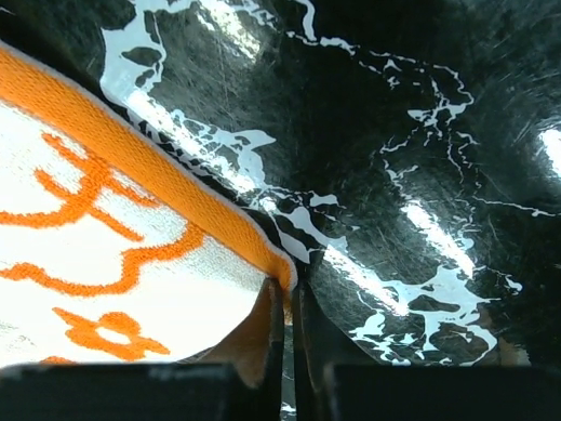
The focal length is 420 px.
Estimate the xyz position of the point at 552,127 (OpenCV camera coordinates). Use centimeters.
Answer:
(6.0, -1.8, 9.2)

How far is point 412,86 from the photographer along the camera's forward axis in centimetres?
9.0

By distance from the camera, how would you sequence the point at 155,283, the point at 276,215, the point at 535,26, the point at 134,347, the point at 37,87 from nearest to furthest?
1. the point at 535,26
2. the point at 37,87
3. the point at 276,215
4. the point at 155,283
5. the point at 134,347

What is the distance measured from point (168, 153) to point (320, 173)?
1.59 inches

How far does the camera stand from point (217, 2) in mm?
84

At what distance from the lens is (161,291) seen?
15.7 centimetres

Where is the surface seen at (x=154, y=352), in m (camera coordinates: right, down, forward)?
(-0.059, 0.066, 0.195)

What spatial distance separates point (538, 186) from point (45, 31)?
0.120m

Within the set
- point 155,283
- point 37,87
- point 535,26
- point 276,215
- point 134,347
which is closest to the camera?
point 535,26

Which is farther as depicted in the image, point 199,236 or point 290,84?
point 199,236

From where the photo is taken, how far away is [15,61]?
9.6cm

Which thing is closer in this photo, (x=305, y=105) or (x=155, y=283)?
(x=305, y=105)

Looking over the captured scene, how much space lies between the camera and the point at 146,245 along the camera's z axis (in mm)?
138

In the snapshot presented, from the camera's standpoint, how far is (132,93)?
0.334 feet

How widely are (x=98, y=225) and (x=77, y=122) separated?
0.128ft

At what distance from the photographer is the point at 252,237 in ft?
0.422

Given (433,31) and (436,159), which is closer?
(433,31)

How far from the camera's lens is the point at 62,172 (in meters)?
0.120

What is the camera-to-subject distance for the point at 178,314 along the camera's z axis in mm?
167

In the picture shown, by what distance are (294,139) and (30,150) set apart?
7.1 centimetres

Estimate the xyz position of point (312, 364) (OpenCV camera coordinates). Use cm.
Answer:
(0.6, 2.8, 7.6)
